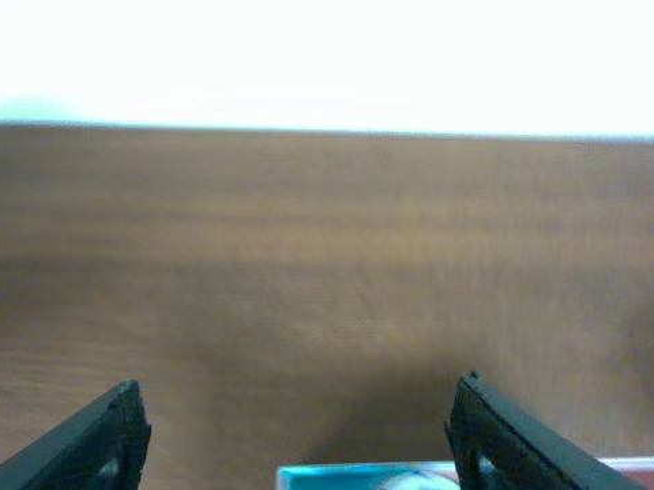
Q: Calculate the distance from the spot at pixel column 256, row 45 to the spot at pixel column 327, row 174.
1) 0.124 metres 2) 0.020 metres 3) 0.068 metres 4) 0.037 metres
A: 1
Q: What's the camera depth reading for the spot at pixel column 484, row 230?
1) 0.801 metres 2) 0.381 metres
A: 2
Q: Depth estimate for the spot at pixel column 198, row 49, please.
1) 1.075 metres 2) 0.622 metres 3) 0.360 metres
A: 3
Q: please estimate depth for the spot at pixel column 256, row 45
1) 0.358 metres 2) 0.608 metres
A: 1
